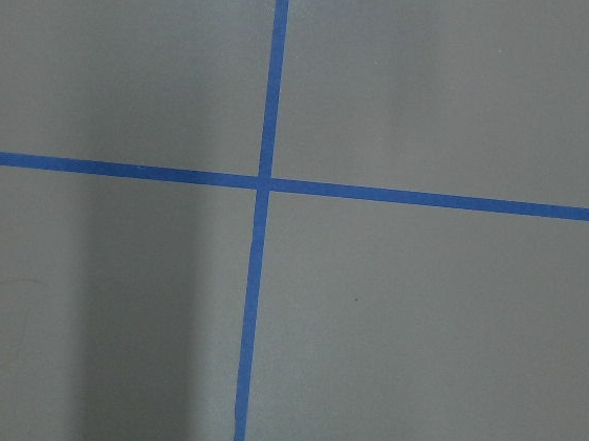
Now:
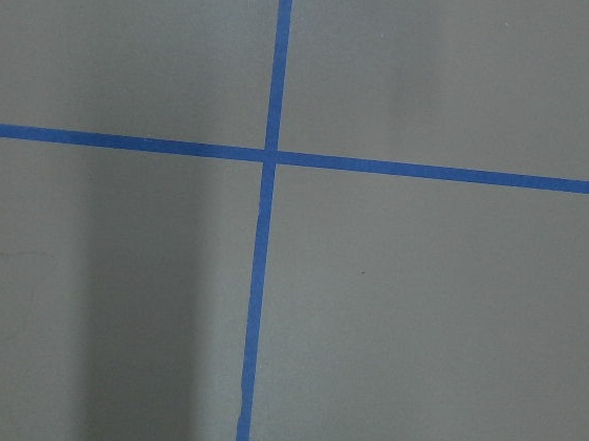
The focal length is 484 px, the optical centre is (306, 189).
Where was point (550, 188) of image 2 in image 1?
[544, 214]
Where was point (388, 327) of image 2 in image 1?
[381, 353]
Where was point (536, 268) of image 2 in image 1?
[529, 295]
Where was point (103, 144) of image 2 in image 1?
[96, 171]
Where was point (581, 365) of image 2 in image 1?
[574, 391]
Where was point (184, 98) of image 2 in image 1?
[178, 126]
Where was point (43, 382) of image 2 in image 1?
[36, 409]
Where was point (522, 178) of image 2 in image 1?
[516, 205]
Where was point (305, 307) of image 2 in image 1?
[298, 334]
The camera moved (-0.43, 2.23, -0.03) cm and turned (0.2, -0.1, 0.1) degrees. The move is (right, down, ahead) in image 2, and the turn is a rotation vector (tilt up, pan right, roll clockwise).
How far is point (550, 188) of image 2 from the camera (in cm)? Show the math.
In image 1: (544, 214)
Lens distortion: small
Without the rotation = (544, 214) rotated by (-0.2, 0.1, -0.1) degrees = (545, 215)
Shift in y = 215 − 188 = 27 px
Pixels from centre = 215 − 189 = 26 px
Depth = (focal length × move down − pixels from centre × move ahead) / shift = (484 × 2.23 − 26 × (-0.03)) / 27 = (1079.32 − (-0.78)) / 27 = 1080.1 / 27 = 40.0 cm
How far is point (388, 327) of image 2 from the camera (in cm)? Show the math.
In image 1: (381, 353)
Lens distortion: small
Without the rotation = (381, 353) rotated by (-0.2, 0.1, -0.1) degrees = (382, 355)
Shift in y = 355 − 327 = 28 px
Pixels from centre = 355 − 189 = 166 px
Depth = (focal length × move down − pixels from centre × move ahead) / shift = (484 × 2.23 − 166 × (-0.03)) / 28 = (1079.32 − (-4.98)) / 28 = 1084.3 / 28 = 38.7 cm
